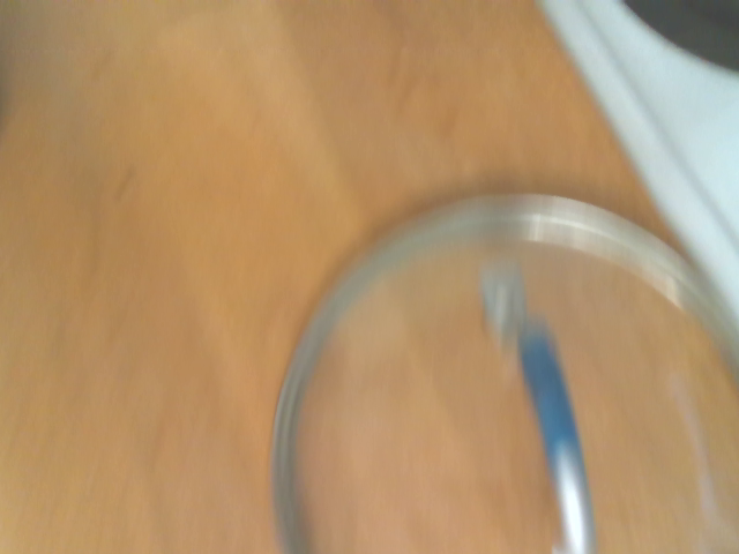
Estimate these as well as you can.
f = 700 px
Q: Please verify whether the lens is less than 60 centimetres from pixel (519, 91).
A: yes
Q: pixel (508, 337) further than 10 centimetres from cam
A: yes
Q: Estimate the distance between the camera and pixel (25, 244).
A: Around 27.0 centimetres.
Q: Verify: pixel (82, 162) has smaller depth from the camera than pixel (323, 517).
A: no
Q: How much distance separates the camera from pixel (281, 206)?
A: About 27.0 centimetres.
Q: what depth is pixel (413, 375) at
A: It's roughly 25.0 centimetres from the lens.
